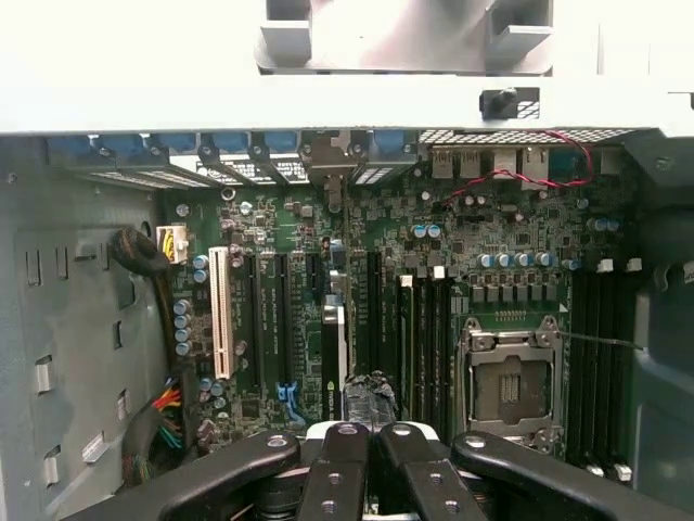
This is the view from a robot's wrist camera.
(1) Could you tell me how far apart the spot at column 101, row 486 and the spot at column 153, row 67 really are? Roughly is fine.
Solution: The distance separating the spot at column 101, row 486 and the spot at column 153, row 67 is roughly 25 cm.
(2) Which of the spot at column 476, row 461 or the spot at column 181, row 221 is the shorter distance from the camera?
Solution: Of the spot at column 181, row 221 and the spot at column 476, row 461, the one nearer the lens is the spot at column 476, row 461.
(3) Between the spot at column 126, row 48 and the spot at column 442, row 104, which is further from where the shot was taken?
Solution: Between the spot at column 442, row 104 and the spot at column 126, row 48, the one lying at greater depth is the spot at column 126, row 48.
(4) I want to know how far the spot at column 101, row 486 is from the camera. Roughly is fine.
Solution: Along the camera's viewing axis, the spot at column 101, row 486 is 20 cm out.
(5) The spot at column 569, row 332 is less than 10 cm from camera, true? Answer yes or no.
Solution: no
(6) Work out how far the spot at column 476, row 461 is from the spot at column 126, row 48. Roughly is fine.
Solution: Measured point to point, the spot at column 476, row 461 and the spot at column 126, row 48 are 32 cm apart.
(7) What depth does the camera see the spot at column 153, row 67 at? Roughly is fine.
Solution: The camera sees the spot at column 153, row 67 at a depth of 28 cm.
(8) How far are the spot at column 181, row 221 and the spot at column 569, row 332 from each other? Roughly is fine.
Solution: The real-world distance between the spot at column 181, row 221 and the spot at column 569, row 332 is approximately 28 cm.
